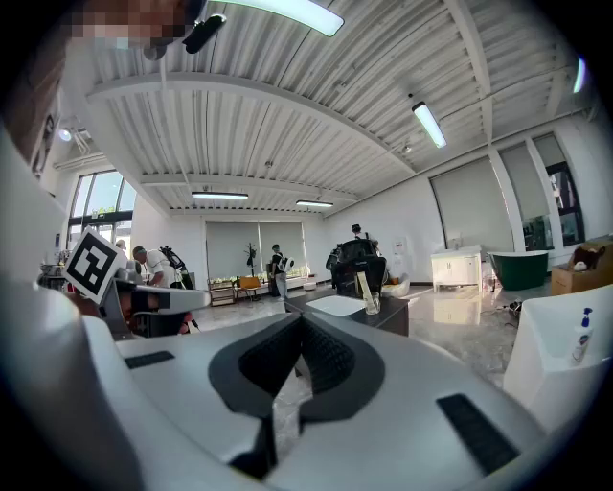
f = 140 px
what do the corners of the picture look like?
black, from the fisheye view
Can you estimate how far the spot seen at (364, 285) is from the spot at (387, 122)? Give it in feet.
about 8.0 ft
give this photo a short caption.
gripper's view of a bright white workshop
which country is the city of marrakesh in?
morocco
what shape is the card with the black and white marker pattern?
square
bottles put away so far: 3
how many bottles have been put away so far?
3 bottles have been put away so far.
